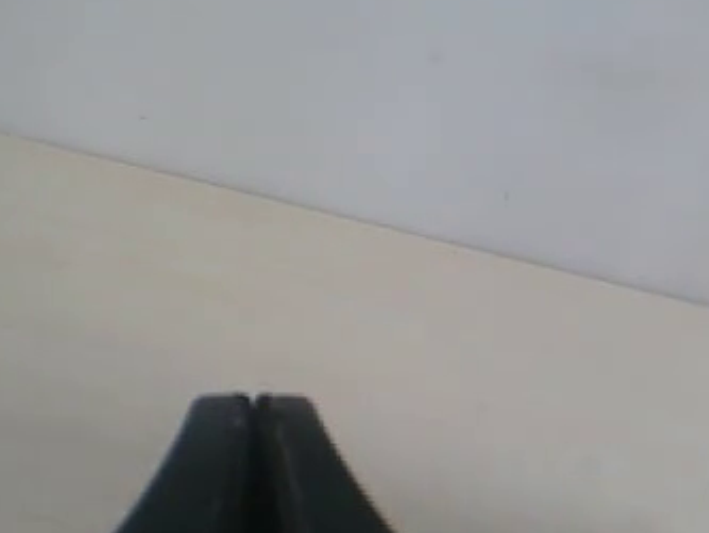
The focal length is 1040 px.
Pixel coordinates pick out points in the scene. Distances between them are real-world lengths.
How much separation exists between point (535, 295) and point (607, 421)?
0.130 meters

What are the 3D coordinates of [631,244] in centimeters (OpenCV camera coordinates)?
(19.0, -1.7, 75.2)

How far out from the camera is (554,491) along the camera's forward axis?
1.728 feet

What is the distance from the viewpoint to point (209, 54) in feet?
2.167

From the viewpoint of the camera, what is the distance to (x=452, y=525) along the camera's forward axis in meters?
0.481

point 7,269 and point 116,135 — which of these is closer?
point 7,269

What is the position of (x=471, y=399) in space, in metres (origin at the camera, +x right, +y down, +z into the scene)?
(0.062, 0.070, 0.575)

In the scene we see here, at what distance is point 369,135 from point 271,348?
198 millimetres

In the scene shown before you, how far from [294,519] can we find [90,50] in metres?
0.609

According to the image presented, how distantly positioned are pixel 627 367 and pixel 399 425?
0.625 ft

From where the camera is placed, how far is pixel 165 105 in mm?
678

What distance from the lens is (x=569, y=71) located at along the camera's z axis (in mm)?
680

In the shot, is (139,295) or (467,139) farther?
(467,139)

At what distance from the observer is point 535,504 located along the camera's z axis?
513mm

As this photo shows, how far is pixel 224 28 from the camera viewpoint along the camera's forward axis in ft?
2.137

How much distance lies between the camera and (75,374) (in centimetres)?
48.7

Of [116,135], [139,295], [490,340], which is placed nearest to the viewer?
[139,295]

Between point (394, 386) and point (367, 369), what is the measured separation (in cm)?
1.7

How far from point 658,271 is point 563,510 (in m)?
0.295

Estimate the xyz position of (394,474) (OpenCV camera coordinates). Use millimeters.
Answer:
(18, 96, 499)

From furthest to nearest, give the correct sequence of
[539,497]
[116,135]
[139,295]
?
[116,135] > [139,295] > [539,497]

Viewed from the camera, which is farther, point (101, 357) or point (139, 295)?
point (139, 295)

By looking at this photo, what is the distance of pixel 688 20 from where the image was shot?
0.665 metres
